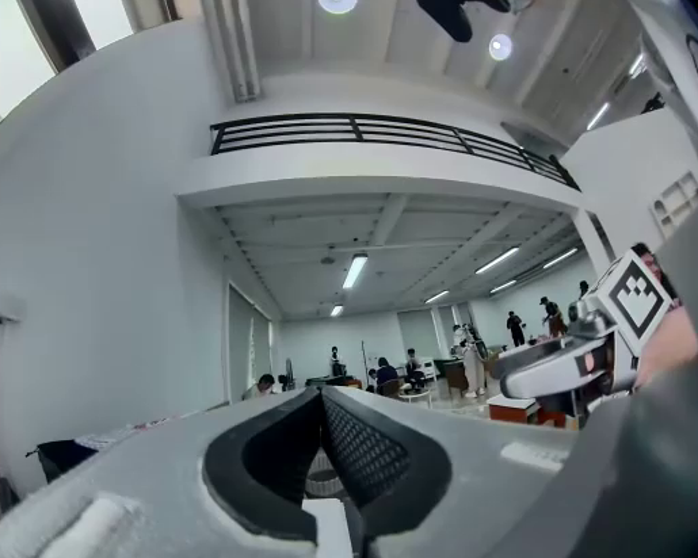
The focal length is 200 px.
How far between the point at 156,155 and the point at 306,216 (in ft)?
5.179

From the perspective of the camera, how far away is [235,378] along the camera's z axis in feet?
8.205

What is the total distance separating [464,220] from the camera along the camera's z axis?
2.925m

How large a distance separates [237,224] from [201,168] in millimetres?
808

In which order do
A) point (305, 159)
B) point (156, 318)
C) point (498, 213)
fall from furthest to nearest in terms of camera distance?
point (498, 213), point (305, 159), point (156, 318)

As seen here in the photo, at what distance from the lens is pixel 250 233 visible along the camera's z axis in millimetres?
2315

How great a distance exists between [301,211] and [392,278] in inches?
117.84

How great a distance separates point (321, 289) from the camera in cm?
445.1

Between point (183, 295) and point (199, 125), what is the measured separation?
182.3 centimetres

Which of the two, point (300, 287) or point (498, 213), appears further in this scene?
point (300, 287)

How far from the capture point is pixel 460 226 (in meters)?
3.091

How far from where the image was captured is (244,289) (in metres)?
3.206

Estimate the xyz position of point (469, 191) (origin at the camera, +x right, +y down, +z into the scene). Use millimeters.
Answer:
(1242, -887, 1894)

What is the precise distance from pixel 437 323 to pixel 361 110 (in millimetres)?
5450

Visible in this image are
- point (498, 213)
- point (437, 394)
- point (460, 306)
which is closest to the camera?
point (498, 213)

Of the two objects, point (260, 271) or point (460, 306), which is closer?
point (260, 271)

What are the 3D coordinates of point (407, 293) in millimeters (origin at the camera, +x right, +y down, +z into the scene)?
(1612, 386, 5607)

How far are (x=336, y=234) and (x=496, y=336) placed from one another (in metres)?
6.139

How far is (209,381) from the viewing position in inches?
57.95

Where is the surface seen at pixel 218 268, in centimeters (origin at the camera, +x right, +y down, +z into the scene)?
(-149.5, -12.8, 207.7)

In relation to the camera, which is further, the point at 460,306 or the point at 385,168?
the point at 460,306

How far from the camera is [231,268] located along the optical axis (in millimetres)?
2426

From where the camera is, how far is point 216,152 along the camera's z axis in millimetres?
1679
